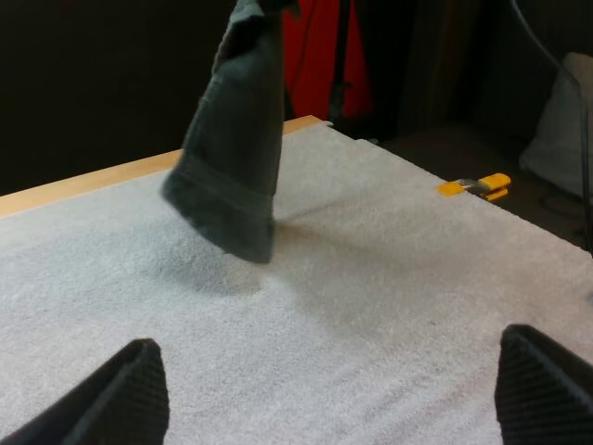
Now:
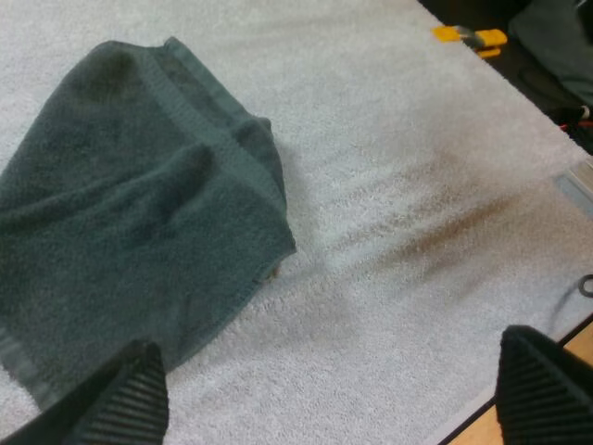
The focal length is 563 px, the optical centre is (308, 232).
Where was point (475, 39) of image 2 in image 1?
[479, 186]
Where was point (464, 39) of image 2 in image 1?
[468, 189]
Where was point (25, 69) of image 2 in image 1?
[90, 301]
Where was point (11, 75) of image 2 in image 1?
[79, 309]
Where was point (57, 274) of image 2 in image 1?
out of view
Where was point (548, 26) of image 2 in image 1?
[555, 154]
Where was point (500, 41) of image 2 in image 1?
[505, 182]
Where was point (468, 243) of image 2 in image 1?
hidden
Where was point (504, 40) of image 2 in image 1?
[508, 180]
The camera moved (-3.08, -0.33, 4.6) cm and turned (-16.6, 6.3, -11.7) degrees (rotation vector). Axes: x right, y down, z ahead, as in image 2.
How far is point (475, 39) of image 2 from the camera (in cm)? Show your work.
Match in image 1: (479, 186)
Lens distortion: small
With the camera's turn undone = (479, 186) rotated by (16.6, -6.3, 11.7) degrees = (444, 50)
Parallax in x = 444 - 475 = -31 px
Pixels from centre = 444 - 308 = 136 px
Depth = (focal length · move right - pixels from centre · move ahead) / parallax = (563 · (-3.08) - 136 · 4.6) / (-31) = (-1734.04 - 625.6) / (-31) = -2359.64 / (-31) = 76.1 cm
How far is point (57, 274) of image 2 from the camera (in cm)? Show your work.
Match in image 1: out of view, so can't triangulate
Depth ≈ 38.6 cm
